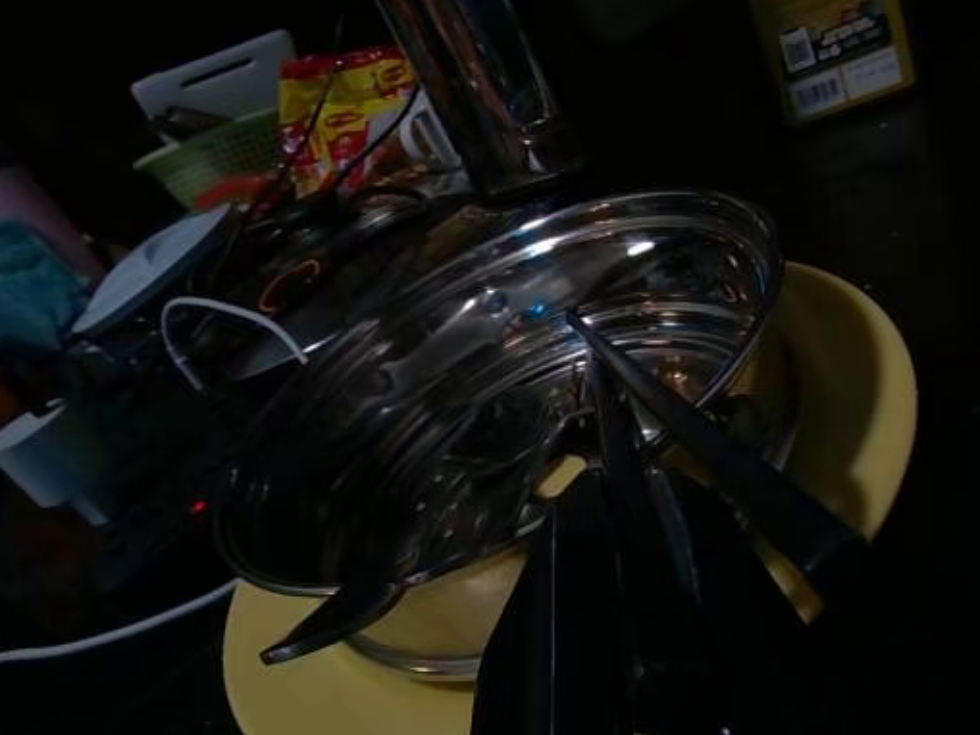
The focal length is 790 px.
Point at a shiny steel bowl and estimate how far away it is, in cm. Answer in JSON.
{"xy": [382, 464], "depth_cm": 24.1}
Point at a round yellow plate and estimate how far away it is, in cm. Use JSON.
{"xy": [361, 734], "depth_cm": 17.7}
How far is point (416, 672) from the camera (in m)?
0.175
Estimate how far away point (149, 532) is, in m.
0.319
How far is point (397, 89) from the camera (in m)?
0.648
